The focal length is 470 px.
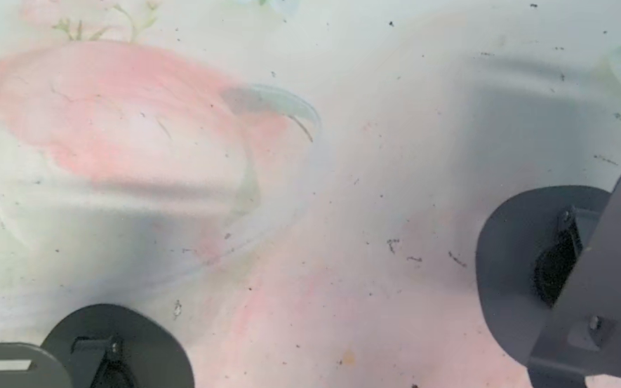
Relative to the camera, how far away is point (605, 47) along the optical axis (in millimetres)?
257

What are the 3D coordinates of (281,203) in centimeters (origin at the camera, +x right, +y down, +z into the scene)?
(-1.4, 0.6, 24.0)

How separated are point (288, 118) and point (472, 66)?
0.320ft

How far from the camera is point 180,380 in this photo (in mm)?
216

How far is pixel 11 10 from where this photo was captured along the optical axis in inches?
11.07

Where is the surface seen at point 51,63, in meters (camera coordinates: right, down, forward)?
(-0.143, -0.065, 0.270)

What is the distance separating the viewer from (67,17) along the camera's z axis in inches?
10.95

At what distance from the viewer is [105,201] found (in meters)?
0.245

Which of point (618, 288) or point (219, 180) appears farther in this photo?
point (219, 180)

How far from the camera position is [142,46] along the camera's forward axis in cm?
27.0

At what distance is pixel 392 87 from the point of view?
0.256m

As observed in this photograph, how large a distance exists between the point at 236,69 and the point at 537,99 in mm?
154

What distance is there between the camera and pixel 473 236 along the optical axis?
23.1 centimetres

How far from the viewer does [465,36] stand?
26.2 centimetres

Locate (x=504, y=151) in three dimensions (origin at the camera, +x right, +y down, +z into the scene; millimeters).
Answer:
(96, -18, 243)

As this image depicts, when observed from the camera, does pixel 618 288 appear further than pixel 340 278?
No

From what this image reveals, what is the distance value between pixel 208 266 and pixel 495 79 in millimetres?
170

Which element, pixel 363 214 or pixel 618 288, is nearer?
pixel 618 288

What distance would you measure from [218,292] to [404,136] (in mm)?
119

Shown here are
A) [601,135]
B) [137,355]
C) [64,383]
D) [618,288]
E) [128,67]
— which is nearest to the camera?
[64,383]

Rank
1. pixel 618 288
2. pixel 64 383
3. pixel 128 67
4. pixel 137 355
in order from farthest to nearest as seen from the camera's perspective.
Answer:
pixel 128 67 → pixel 137 355 → pixel 618 288 → pixel 64 383

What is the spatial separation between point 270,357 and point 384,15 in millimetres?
177
